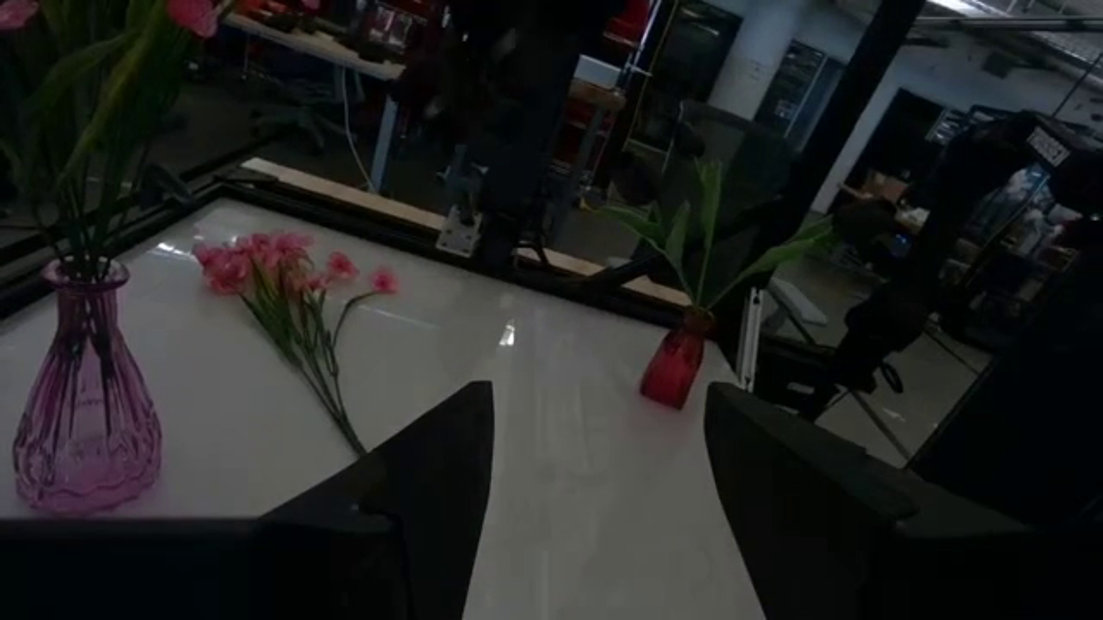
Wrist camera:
the red vase @ (x=673, y=365) width across - 0.049 metres
the red vase @ (x=673, y=365) actual length - 0.116 metres
